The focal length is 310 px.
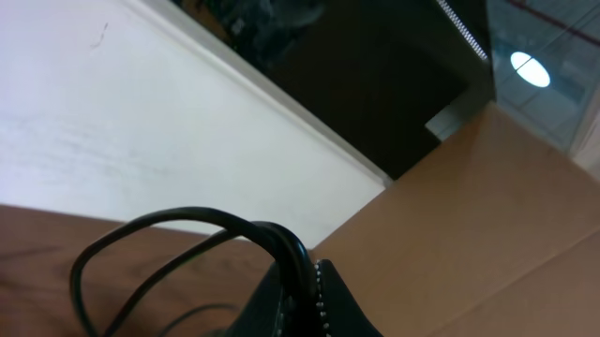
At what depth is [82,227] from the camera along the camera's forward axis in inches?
20.05

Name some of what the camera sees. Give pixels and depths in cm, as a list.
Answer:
- flat tan cardboard-coloured board (487, 215): 83.8 cm
- bright oval ceiling lamp (530, 67): 227.2 cm
- plain white wall panel (142, 112): 43.7 cm

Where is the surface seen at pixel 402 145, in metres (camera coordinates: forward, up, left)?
(1.030, 0.079, -0.340)

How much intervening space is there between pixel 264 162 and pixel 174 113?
0.743 feet

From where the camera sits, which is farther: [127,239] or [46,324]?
[127,239]

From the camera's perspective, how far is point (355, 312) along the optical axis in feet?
0.208

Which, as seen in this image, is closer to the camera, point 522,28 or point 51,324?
point 51,324

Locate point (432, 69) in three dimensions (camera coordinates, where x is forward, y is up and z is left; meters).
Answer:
(0.908, 0.297, -0.391)

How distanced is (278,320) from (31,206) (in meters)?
0.575

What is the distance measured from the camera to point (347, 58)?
84.3 cm

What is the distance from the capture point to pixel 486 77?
960mm

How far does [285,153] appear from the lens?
65.2 centimetres

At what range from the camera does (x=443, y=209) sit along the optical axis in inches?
35.81

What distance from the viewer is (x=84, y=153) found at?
44.0 cm

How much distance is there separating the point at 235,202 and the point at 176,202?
0.443ft

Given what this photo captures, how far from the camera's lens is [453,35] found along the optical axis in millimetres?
855

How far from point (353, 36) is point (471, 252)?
67.2cm

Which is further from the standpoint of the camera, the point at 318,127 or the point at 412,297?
the point at 412,297
